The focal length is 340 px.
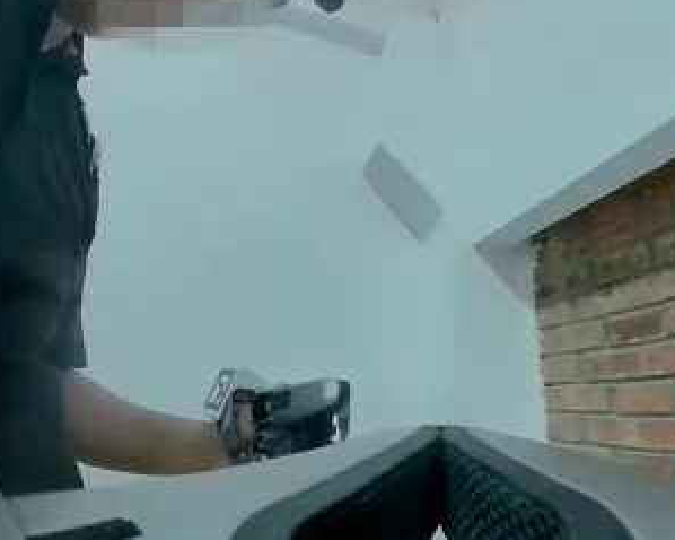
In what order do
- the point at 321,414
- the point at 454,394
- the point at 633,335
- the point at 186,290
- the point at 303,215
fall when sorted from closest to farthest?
1. the point at 321,414
2. the point at 633,335
3. the point at 454,394
4. the point at 186,290
5. the point at 303,215

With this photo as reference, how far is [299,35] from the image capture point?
0.991m

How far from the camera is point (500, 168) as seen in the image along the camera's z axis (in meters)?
0.602

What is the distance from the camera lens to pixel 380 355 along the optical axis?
0.737m

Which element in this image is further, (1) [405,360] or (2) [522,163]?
(1) [405,360]

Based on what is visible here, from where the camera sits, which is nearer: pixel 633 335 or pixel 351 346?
pixel 633 335

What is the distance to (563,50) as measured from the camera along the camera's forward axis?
1.423 feet

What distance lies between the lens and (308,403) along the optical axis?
0.328 meters

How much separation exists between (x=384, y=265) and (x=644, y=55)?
25.88 inches

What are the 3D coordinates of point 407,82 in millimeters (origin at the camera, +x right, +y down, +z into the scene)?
(175, -540, 893)

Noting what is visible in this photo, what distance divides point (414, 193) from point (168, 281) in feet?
1.821

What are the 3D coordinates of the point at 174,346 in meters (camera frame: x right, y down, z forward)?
(-0.324, 0.148, 0.680)

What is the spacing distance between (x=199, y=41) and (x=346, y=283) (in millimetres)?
840

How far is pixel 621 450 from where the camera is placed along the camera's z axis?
38.7 centimetres

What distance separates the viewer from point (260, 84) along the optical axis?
90.8 centimetres

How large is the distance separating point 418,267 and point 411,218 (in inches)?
4.86

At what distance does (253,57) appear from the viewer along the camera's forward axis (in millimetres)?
934

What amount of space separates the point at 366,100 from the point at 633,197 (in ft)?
2.530

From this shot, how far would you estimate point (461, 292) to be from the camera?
662 mm

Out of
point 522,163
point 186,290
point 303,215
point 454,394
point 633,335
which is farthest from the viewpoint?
point 303,215

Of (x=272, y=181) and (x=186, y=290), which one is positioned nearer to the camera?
(x=186, y=290)

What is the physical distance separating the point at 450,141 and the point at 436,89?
0.669 feet

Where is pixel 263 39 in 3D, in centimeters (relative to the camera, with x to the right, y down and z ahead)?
(-26.5, -69.0, 96.3)
